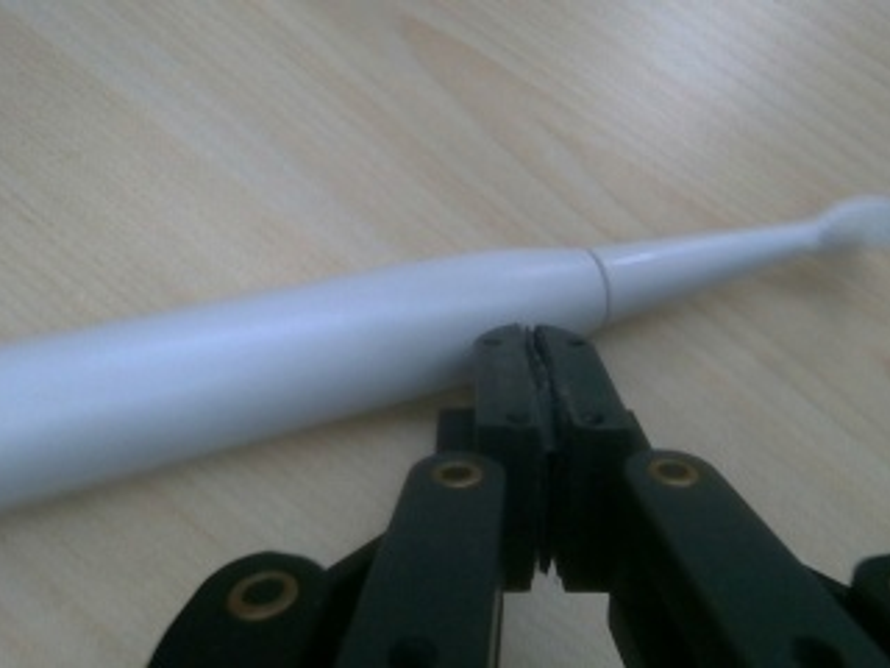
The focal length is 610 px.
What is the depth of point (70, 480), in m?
0.102
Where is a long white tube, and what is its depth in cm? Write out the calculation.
Pixel: (20, 421)
Opposite edges: (378, 270), (411, 396)
Size in pixels = √((411 - 378)² + (396 - 270)²) = 130 px
True size ≈ 2.2 cm
Depth = focal length · true size / size in pixels = 610 · 2.2 / 130 = 10.3 cm
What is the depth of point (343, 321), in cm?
11.1
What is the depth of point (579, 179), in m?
0.149
